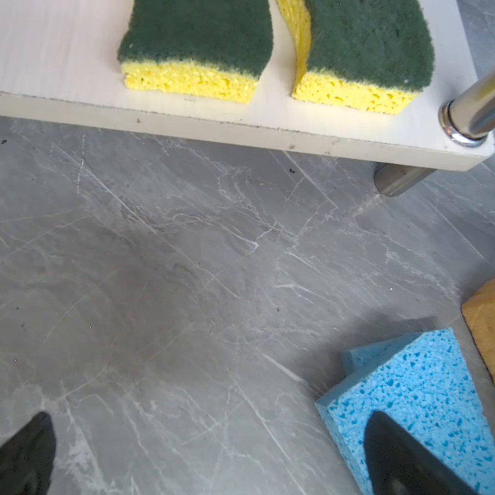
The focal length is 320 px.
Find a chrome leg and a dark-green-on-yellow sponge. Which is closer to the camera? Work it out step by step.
Chrome leg: at (395, 178), depth ≈ 23.1 cm
Dark-green-on-yellow sponge: at (196, 47), depth ≈ 14.1 cm
Comparison: 14.1 < 23.1
Closer: dark-green-on-yellow sponge
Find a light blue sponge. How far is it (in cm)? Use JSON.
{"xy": [408, 376], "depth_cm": 17.7}
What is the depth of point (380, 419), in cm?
8.9
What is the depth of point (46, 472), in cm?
8.9
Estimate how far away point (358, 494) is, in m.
0.183
